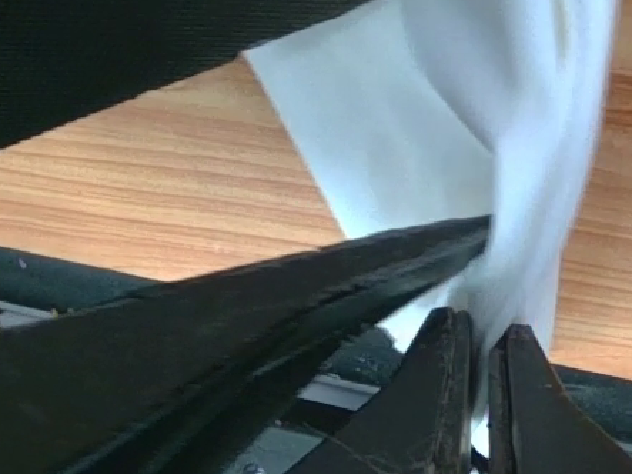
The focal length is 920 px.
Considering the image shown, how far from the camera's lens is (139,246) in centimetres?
22.6

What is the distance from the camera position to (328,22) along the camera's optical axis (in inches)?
6.56

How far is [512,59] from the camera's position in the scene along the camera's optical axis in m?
0.147

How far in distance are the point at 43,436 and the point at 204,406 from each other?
0.066 feet

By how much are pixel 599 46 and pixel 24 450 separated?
0.319 feet

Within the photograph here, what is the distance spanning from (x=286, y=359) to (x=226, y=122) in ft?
0.280

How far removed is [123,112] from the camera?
0.671 feet

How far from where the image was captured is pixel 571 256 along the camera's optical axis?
176 mm

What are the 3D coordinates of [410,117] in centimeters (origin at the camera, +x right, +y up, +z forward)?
(1.8, 2.2, 16.8)

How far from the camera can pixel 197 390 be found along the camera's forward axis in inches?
4.04

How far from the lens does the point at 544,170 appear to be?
13.8cm

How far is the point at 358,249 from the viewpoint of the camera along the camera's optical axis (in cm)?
12.1

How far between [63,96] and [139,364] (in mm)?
68

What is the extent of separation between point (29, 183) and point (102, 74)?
0.286 ft

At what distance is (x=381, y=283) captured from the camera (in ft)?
0.395

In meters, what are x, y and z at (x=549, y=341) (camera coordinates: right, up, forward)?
(0.048, -0.022, 0.185)

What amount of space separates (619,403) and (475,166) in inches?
2.75

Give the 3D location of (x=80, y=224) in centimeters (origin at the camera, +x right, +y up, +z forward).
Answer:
(-5.3, 0.3, 23.0)
